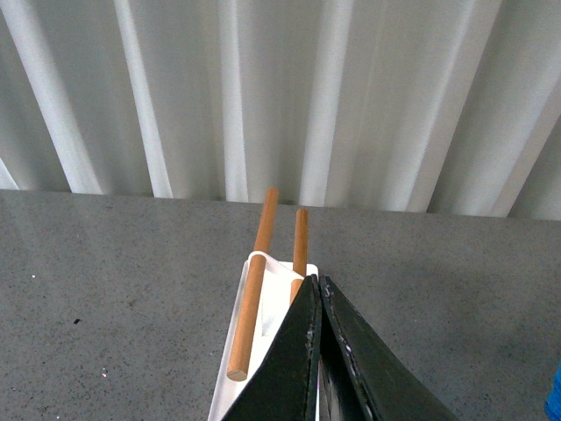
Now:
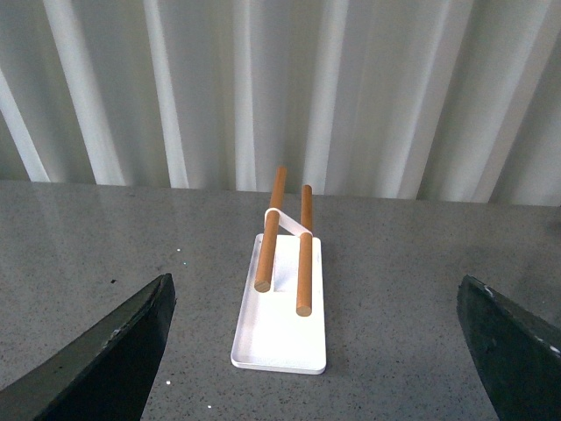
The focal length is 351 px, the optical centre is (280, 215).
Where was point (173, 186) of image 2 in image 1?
[155, 195]
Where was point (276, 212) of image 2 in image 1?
[262, 257]
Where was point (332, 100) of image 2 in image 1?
[334, 103]
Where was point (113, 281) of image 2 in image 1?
[77, 320]
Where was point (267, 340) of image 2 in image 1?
hidden
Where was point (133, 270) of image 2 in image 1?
[101, 306]
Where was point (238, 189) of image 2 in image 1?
[228, 199]
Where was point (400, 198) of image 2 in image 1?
[409, 211]
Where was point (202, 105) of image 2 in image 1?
[186, 107]
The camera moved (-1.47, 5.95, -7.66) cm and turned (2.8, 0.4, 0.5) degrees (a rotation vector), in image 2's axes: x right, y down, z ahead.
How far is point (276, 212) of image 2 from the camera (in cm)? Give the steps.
In image 1: (262, 257)
Lens distortion: small
With the camera's turn undone = (262, 257) rotated by (-2.8, -0.4, -0.5) degrees = (260, 275)
Shift in y = 275 - 212 = 63 px
Pixels from centre = 275 - 215 = 60 px
Depth = (focal length × move down - pixels from centre × move ahead) / shift = (351 × 5.95 - 60 × (-7.66)) / 63 = (2088.45 - (-459.6)) / 63 = 2548.05 / 63 = 40.4 cm
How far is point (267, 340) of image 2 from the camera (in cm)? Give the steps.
In image 1: hidden, so can't triangulate
Depth ≈ 41.3 cm
